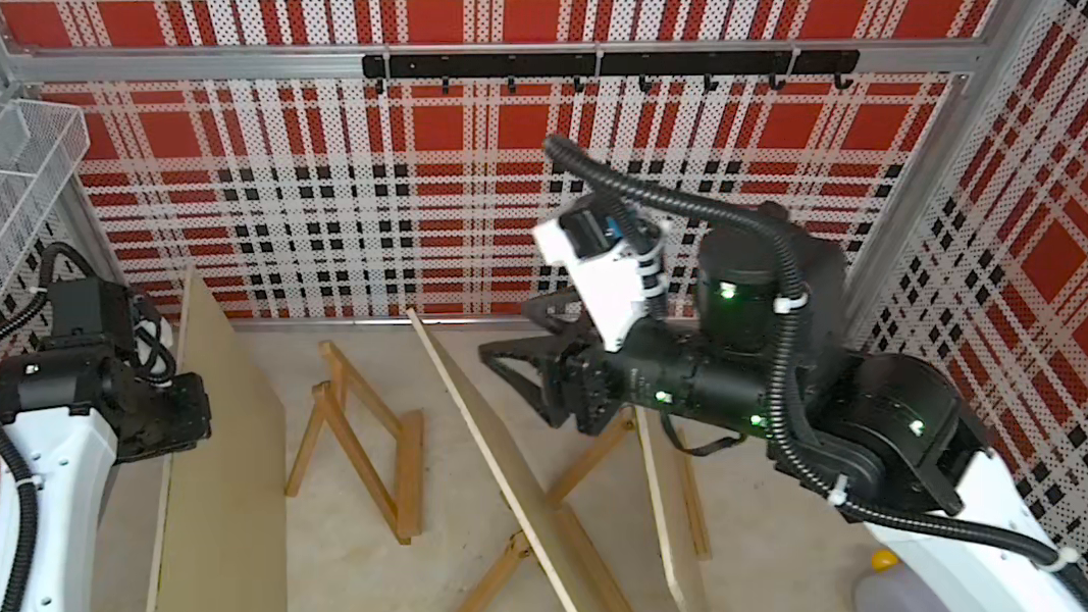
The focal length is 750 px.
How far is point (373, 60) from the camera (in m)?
0.888
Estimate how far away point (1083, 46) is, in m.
0.795
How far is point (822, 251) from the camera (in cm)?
37.3
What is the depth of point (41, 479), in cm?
47.6
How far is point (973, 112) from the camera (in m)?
0.943
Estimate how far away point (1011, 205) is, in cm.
89.8
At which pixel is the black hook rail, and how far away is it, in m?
(783, 65), 0.903 m
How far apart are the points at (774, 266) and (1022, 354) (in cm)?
72.2
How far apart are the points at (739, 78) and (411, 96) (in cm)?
42.3
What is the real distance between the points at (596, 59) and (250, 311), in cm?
68.8
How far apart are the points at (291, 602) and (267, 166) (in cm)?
59.6
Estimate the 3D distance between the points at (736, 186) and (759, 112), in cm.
12.0
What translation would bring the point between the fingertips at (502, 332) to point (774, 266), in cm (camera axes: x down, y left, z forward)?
-1.7, -12.5, -18.3
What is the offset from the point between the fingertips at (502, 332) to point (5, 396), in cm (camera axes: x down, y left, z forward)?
4.8, 34.3, -4.3
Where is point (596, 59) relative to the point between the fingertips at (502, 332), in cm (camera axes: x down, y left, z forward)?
-35.6, -13.2, 34.0
